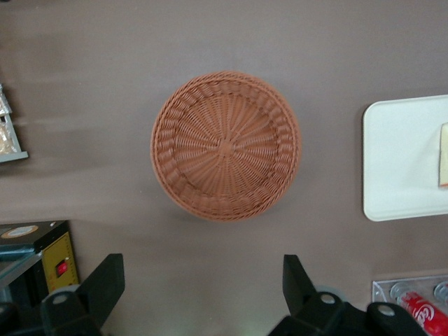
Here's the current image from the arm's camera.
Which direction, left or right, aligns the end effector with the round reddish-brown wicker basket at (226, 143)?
right
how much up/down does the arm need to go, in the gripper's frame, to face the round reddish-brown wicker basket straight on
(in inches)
1.7 in up
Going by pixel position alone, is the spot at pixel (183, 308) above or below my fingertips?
below
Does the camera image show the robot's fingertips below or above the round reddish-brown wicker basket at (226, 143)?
below
